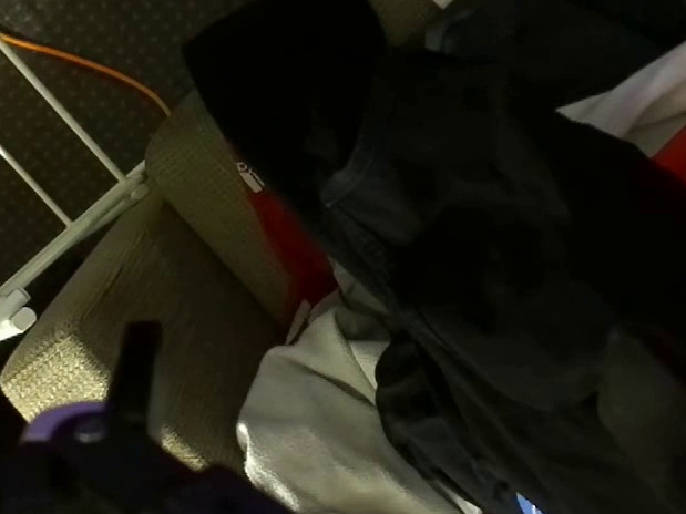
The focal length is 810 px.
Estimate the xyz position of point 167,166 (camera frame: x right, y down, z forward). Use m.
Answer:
(-0.165, -0.085, 0.754)

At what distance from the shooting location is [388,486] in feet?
2.116

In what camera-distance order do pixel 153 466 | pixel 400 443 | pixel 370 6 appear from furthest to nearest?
pixel 370 6 > pixel 400 443 > pixel 153 466

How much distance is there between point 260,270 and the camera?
78.7cm

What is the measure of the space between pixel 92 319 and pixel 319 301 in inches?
9.37

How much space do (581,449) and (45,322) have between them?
38.6 cm

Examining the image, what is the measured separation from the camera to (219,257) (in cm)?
79.3

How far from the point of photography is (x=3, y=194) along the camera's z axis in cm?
123.4

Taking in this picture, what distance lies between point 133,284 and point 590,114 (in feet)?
1.224

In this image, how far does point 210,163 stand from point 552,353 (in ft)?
1.251

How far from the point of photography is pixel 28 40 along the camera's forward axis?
1.150 metres

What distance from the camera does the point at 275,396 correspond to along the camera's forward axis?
2.139 feet

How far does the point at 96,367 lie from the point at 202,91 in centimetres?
24.1

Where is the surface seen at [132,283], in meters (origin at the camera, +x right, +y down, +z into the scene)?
(-0.178, 0.022, 0.670)

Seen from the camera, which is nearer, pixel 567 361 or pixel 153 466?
pixel 153 466

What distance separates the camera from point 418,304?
1.779ft

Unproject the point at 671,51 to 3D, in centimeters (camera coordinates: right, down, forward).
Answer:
(19.3, -12.3, 51.8)

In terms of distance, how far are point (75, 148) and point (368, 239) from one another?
2.551ft

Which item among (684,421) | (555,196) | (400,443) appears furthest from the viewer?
(400,443)

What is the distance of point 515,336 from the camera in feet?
1.630

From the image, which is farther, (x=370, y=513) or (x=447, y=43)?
(x=370, y=513)

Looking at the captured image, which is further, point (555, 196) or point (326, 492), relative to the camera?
point (326, 492)

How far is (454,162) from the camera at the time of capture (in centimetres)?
49.6
